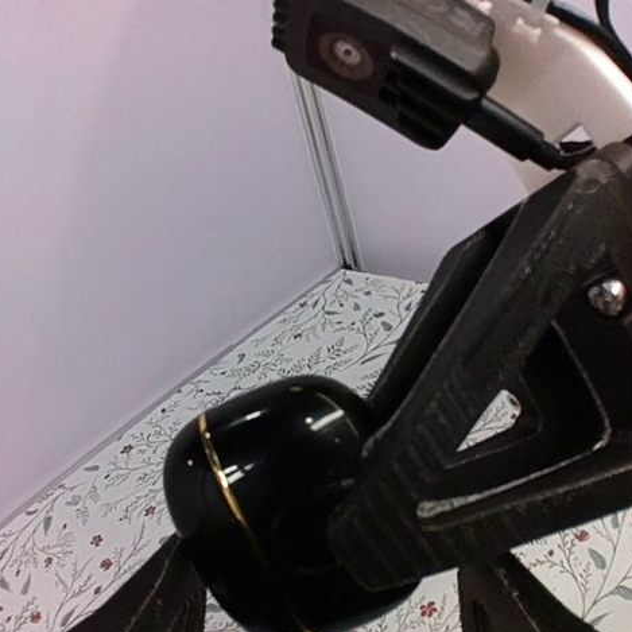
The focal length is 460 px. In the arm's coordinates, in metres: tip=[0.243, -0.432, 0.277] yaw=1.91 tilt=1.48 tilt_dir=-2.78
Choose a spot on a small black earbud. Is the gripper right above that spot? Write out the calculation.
Small black earbud: pixel (259, 470)
Spot straight below the gripper: (333, 550)
Error right in the picture: about -0.006 m
Error up in the picture: about -0.003 m
Picture right, in the arm's axes = (cos(yaw), sin(yaw)) = (cos(1.91), sin(1.91)) = (-0.333, 0.943)
Picture up, in the arm's axes = (-sin(yaw), cos(yaw)) = (-0.943, -0.333)
Move = error right * picture right + error up * picture up = -0.006 * (-0.333, 0.943) + (-0.003) * (-0.943, -0.333) = (0.005, -0.005) m
Goal = tip + move = (0.243, -0.432) + (0.005, -0.005) = (0.248, -0.437) m
Distance to move = sqrt(0.005^2 + (-0.005)^2) = 0.007 m
Lined up (within 0.02 m)? 0.007 < 0.02, so yes
